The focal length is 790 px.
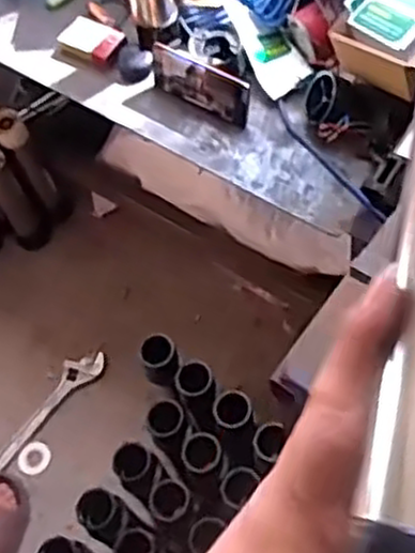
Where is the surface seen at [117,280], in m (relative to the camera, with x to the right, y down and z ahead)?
(-0.193, 0.007, 1.738)

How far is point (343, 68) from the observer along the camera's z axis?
1.06 metres

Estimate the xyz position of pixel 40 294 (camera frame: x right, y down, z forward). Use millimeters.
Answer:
(-362, 36, 1769)

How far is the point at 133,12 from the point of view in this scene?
1.18 metres

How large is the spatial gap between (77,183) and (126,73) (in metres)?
0.67

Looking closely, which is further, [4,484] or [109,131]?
[109,131]

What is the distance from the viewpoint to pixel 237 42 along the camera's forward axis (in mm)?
1111

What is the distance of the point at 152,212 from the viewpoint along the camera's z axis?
5.633 feet

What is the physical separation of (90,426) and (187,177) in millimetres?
527

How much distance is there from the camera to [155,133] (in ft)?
3.72

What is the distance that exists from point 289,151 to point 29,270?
0.88 m

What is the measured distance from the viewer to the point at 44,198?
5.949 ft

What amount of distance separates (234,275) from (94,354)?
1.080 ft

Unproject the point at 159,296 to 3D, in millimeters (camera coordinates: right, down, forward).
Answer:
(-100, 41, 1707)

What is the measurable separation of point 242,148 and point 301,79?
0.13 metres

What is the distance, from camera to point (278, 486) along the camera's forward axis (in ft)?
1.22

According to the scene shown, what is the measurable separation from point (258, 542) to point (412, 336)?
0.12 meters

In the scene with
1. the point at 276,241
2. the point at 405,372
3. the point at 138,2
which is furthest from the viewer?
the point at 276,241

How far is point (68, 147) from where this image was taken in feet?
5.93

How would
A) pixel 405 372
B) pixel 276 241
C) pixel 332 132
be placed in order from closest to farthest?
1. pixel 405 372
2. pixel 332 132
3. pixel 276 241

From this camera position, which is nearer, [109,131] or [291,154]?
[291,154]

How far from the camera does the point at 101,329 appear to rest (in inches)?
67.40

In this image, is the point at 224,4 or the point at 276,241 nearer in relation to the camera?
the point at 224,4
